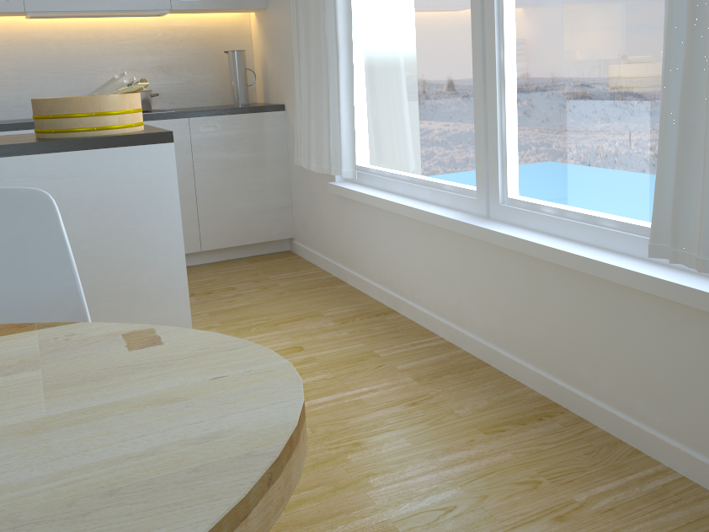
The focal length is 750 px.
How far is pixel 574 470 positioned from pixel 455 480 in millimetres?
334

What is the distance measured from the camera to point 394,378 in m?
2.79

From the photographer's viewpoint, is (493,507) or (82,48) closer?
(493,507)

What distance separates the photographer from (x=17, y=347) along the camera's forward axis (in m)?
1.18

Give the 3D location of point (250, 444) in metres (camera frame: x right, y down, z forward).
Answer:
(-0.11, 0.19, 0.83)

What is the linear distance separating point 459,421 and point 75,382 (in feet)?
5.28

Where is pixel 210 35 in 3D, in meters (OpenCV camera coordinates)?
(-0.96, -1.53, 4.88)

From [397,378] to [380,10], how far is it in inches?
68.1

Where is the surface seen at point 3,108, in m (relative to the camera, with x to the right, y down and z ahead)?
(-2.12, -0.95, 4.49)

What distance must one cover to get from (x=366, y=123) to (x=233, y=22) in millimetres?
1722

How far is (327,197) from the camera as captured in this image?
4156mm

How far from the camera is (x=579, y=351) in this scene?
2.37 m

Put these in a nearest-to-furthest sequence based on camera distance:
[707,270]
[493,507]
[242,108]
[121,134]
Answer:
[707,270]
[493,507]
[121,134]
[242,108]

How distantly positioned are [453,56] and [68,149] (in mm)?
1486

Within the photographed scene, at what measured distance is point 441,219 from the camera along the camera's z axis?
293 centimetres

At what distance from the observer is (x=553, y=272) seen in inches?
95.3

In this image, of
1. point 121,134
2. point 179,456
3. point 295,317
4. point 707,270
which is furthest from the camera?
point 295,317

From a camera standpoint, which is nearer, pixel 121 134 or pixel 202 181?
pixel 121 134

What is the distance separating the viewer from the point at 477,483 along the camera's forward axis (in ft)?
6.82

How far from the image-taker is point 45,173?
8.06 ft

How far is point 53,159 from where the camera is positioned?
2459mm

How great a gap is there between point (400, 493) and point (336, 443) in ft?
1.15

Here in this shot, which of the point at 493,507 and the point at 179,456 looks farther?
the point at 493,507
